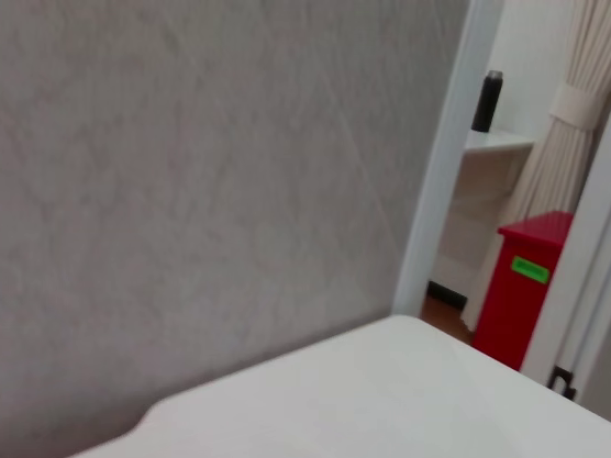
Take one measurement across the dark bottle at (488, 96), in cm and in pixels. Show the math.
True span ≈ 21.4 cm
Opposite edges: (480, 130), (496, 70)
Span in the image = √((496 − 480)² + (130 − 70)²) = 62 px
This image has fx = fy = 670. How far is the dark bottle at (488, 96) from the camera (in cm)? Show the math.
Depth = focal length × true span / span in the image = 670 × 21.4 / 62 = 231.3 cm
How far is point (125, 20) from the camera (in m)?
0.453
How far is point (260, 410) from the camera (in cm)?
61.7
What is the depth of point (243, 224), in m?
0.614
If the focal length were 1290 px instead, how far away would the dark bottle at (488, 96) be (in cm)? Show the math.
Depth = focal length × true span / span in the image = 1290 × 21.4 / 62 = 445.3 cm
